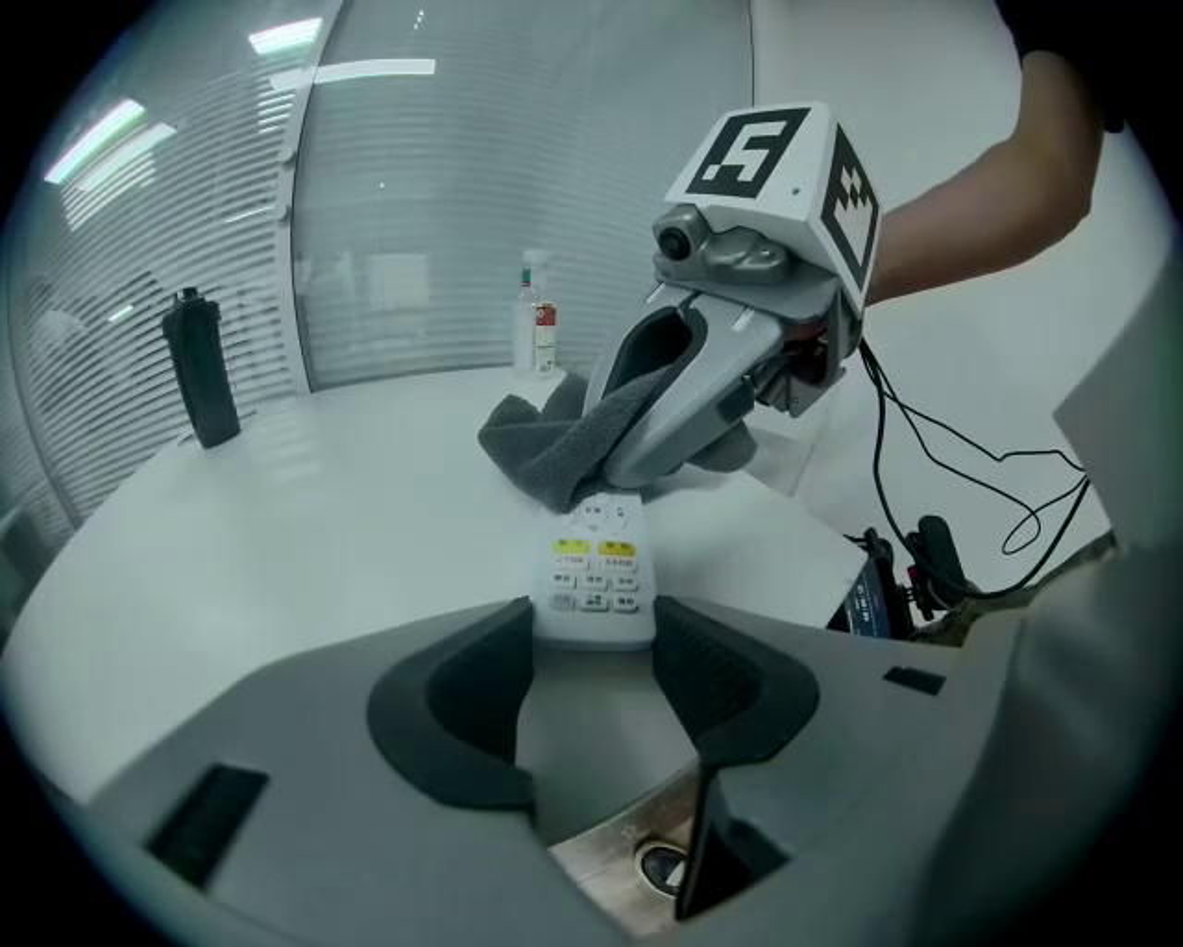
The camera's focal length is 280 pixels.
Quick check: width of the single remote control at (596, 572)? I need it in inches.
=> 1.7 in
